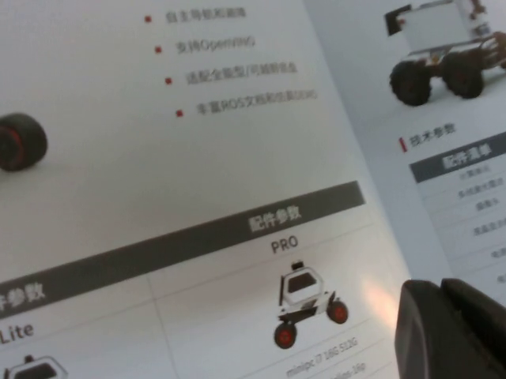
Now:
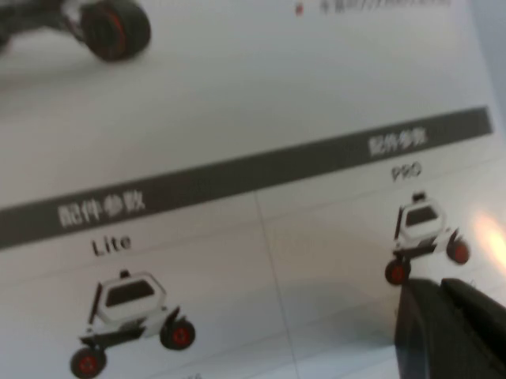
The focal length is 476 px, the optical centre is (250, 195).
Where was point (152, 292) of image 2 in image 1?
[54, 374]
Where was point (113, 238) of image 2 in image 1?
[17, 326]
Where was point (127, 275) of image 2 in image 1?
[31, 359]
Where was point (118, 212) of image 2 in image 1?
[20, 302]
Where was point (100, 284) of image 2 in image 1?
[7, 370]
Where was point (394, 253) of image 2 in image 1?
[280, 317]
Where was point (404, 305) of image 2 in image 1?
on the gripper
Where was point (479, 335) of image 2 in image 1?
on the gripper
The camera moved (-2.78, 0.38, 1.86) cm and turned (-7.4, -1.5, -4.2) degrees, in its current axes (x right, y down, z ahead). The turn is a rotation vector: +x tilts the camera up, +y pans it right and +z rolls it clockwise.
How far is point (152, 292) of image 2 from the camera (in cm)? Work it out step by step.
In image 1: (54, 374)
Lens distortion: small
Without the rotation = (54, 374) rotated by (7.4, 1.5, 4.2) degrees = (66, 292)
Shift in x = 66 - 152 = -86 px
Pixels from centre = 66 - 250 = -184 px
Depth = (focal length · move right - pixels from centre · move ahead) / shift = (476 · (-2.78) - (-184) · 1.86) / (-86) = (-1323.28 - (-342.24)) / (-86) = -981.04 / (-86) = 11.4 cm
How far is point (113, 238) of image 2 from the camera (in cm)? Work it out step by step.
In image 1: (17, 326)
Lens distortion: small
Without the rotation = (17, 326) rotated by (7.4, 1.5, 4.2) degrees = (31, 245)
Shift in x = 31 - 113 = -82 px
Pixels from centre = 31 - 250 = -219 px
Depth = (focal length · move right - pixels from centre · move ahead) / shift = (476 · (-2.78) - (-219) · 1.86) / (-82) = (-1323.28 - (-407.34)) / (-82) = -915.94 / (-82) = 11.2 cm
